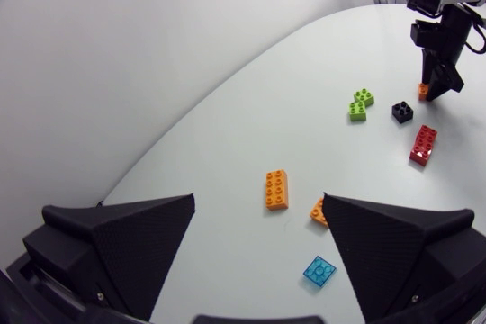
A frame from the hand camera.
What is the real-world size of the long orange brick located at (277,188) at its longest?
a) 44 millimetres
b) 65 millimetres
b
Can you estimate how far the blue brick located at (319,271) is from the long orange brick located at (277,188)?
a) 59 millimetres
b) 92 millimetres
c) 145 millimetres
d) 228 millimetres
c
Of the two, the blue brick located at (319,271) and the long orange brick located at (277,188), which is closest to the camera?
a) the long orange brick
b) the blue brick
b
